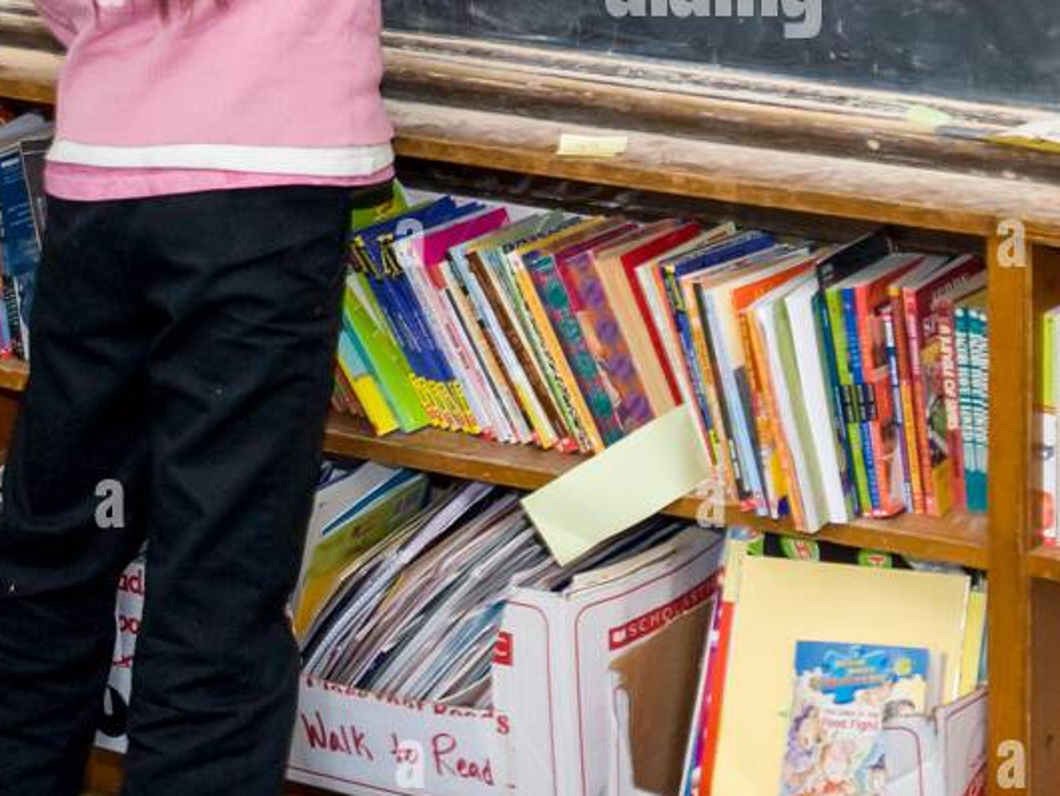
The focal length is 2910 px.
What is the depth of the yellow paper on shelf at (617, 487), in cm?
297.1
